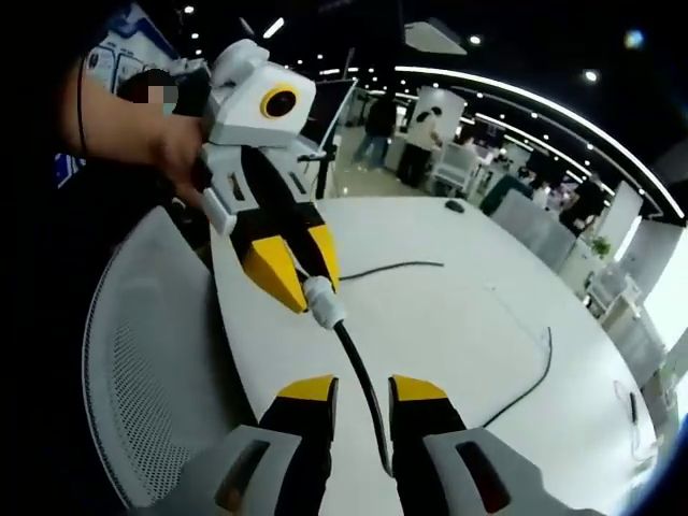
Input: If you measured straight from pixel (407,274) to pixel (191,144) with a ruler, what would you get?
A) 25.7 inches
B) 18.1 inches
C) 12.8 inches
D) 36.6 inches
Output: B
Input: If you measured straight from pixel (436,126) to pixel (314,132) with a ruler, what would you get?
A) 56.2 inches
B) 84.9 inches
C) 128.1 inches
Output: C
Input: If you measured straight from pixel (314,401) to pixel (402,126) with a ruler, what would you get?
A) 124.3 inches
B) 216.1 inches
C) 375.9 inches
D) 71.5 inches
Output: B
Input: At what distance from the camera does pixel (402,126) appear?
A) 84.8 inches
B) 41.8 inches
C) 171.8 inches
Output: C
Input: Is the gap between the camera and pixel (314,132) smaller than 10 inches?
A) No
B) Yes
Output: A
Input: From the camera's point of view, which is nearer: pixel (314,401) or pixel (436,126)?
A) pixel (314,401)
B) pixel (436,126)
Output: A
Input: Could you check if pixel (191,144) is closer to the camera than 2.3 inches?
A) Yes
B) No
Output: B
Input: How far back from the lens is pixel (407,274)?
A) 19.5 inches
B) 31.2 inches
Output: A
